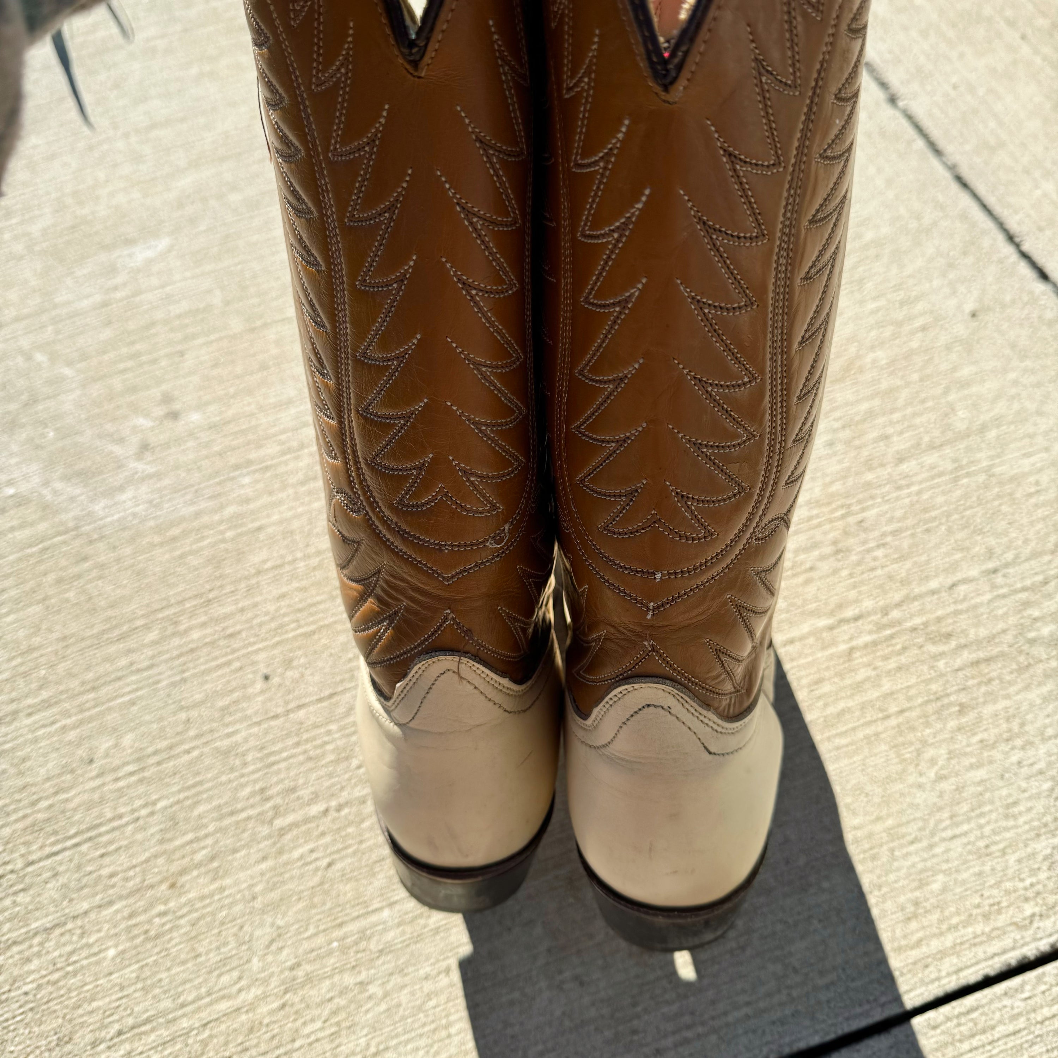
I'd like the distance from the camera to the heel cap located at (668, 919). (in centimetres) around 59.7 centimetres
